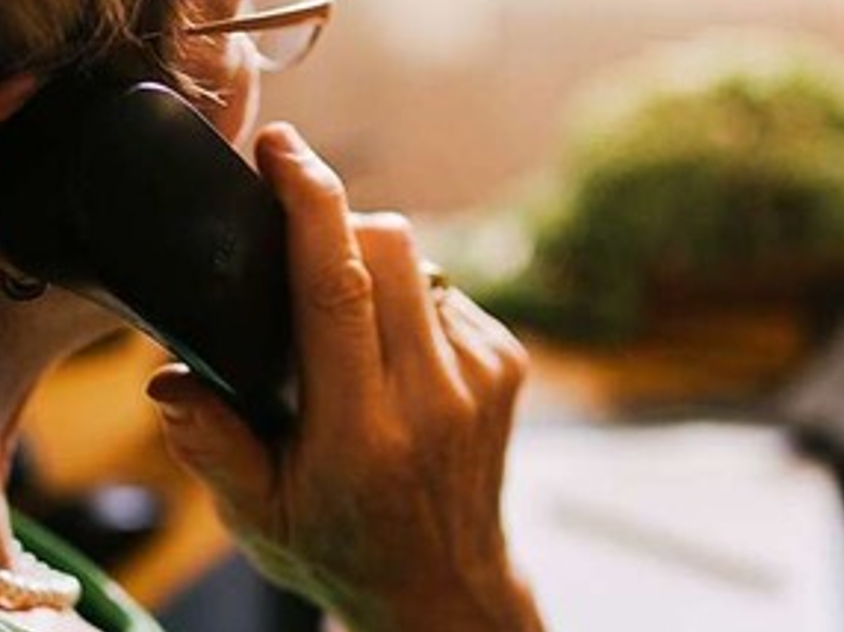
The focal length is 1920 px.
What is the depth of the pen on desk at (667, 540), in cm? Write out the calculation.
Endpoints: (554, 506), (778, 585)
True size ≈ 14.9 cm
Size in pixels = sqrt((778 - 554)^2 + (585 - 506)^2) = 238 px
Depth = focal length * true size / size in pixels = 1920 * 14.9 / 238 = 120.2 cm
